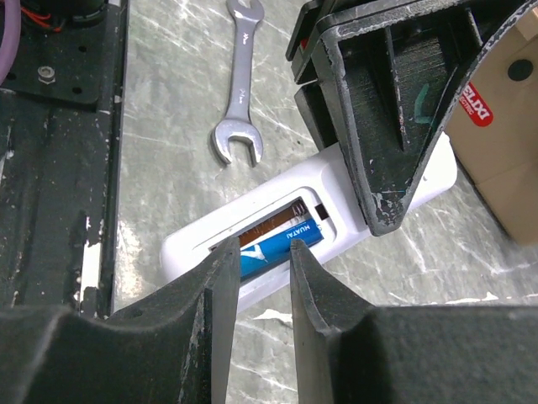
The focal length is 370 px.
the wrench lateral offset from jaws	3 cm left
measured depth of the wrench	33 cm
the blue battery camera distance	15 cm
